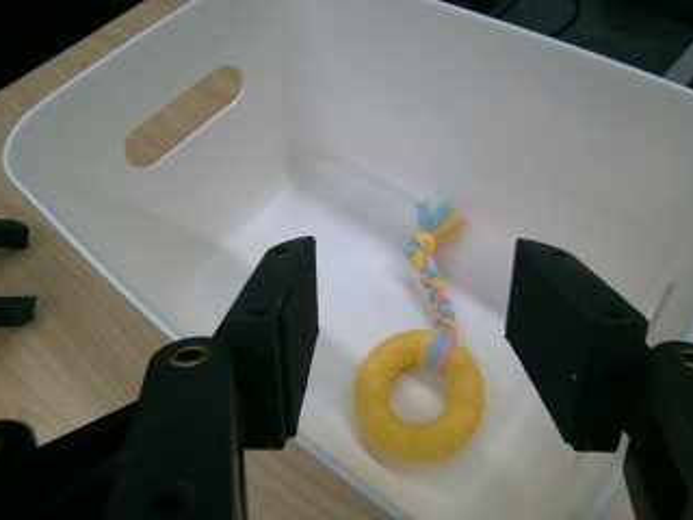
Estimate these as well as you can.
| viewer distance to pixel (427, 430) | 241 mm |
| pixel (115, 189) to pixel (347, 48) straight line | 150 mm |
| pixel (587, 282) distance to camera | 82 mm |
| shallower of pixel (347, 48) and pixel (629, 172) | pixel (629, 172) |
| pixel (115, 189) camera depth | 260 mm |
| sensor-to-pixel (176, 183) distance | 287 mm |
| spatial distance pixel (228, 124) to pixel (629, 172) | 221 mm |
